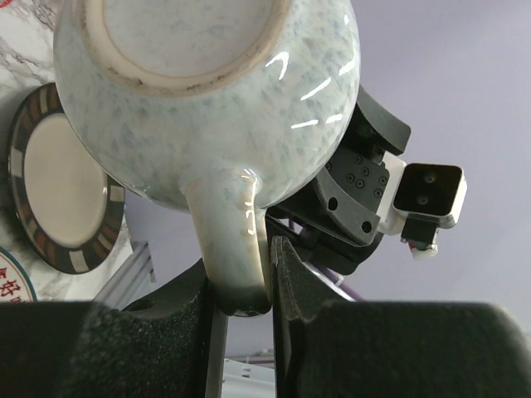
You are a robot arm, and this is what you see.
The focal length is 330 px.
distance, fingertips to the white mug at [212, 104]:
7.9 cm
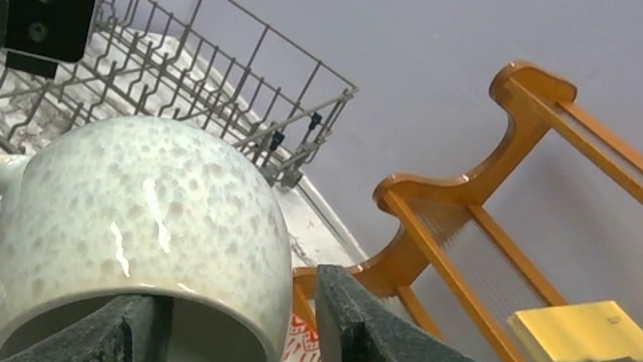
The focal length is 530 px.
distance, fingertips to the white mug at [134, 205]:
3.8 cm
